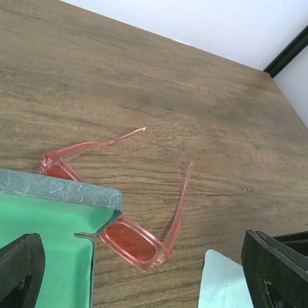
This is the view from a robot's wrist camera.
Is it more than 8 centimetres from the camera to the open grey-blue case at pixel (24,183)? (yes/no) Yes
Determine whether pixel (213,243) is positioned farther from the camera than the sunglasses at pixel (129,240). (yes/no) Yes
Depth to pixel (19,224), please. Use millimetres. Around 195 millimetres
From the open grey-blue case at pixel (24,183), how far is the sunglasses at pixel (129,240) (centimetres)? Around 13.5 centimetres
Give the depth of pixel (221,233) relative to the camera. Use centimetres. Around 31.5 centimetres
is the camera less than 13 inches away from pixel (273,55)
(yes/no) No
